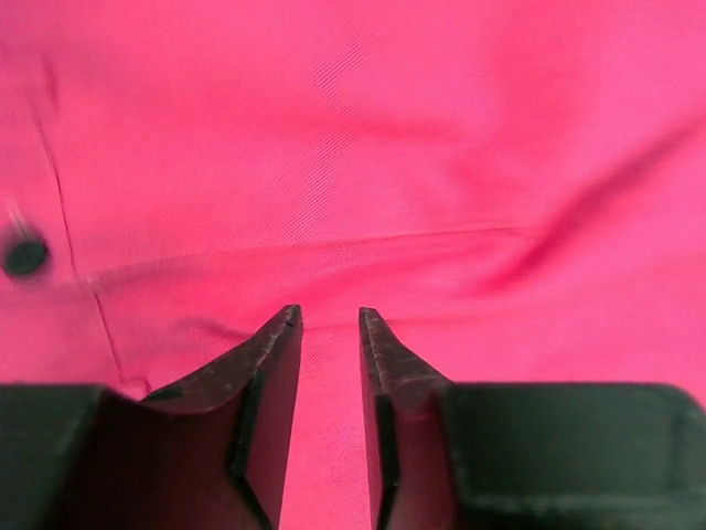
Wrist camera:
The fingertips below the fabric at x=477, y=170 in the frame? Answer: yes
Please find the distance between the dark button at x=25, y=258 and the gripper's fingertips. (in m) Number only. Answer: 0.144
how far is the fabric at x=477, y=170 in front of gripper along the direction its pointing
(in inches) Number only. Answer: 3.4
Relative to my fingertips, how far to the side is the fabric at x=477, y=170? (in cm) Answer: 6.8 right
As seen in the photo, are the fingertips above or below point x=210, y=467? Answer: above
